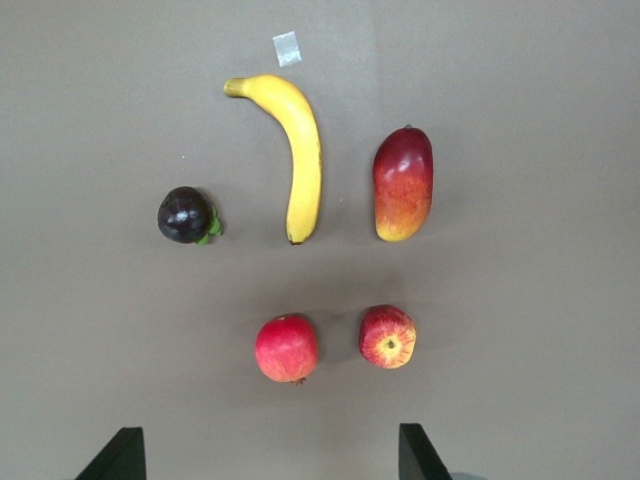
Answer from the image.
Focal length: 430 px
Give me the depth of the banana. (Unit: cm) Reply in plain English.

Depth: 43.3 cm.

What planar nudge makes the fingers point straight at the banana in cm? Reply in plain English.

The offset is 1.8 cm to the left and 21.7 cm up.

